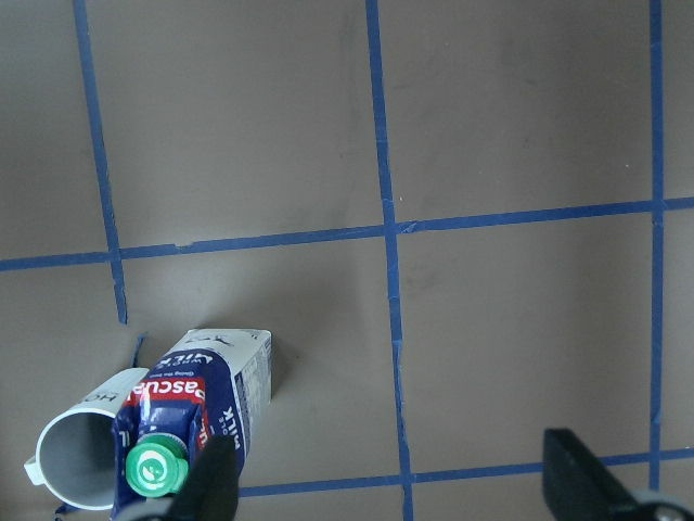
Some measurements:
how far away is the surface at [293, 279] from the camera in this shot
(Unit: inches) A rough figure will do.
roughly 18 inches
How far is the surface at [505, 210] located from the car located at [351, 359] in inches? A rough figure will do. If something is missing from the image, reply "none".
none
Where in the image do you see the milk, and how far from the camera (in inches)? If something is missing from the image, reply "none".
[201, 407], 11 inches
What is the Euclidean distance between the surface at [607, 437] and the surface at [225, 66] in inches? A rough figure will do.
roughly 19 inches
